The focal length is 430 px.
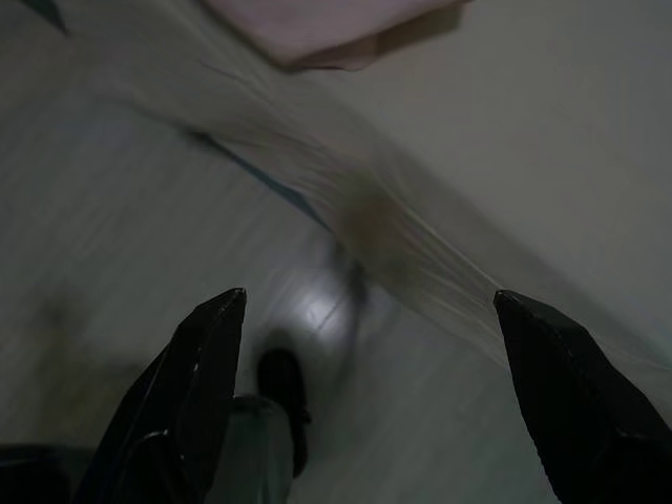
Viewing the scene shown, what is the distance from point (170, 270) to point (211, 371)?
1.949ft

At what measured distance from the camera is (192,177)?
0.652 meters

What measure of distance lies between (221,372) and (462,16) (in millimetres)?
265

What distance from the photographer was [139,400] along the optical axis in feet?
0.236

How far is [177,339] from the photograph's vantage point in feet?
0.276

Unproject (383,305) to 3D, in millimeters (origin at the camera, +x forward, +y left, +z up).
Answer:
(692, -81, -94)

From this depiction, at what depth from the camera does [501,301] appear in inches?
4.32

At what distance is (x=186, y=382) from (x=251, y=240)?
1.970ft

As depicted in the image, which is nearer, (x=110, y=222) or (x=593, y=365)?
(x=593, y=365)

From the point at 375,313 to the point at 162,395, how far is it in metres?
0.630

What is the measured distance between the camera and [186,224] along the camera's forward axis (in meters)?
0.632

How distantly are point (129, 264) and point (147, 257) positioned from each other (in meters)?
0.032

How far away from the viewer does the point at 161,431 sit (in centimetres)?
6.7

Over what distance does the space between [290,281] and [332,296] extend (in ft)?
0.232

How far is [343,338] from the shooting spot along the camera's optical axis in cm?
67.6

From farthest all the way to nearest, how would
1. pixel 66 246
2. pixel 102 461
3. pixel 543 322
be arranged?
pixel 66 246
pixel 543 322
pixel 102 461

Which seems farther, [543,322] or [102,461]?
[543,322]

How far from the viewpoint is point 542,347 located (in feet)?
0.287

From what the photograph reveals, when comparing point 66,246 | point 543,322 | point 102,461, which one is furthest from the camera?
point 66,246

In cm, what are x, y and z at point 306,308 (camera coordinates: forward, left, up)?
(67.0, 4.5, -9.6)

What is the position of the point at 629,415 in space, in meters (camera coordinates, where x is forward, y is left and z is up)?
(0.068, -0.048, -0.027)

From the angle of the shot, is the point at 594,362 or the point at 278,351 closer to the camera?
the point at 594,362

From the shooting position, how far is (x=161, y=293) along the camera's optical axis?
63.9cm
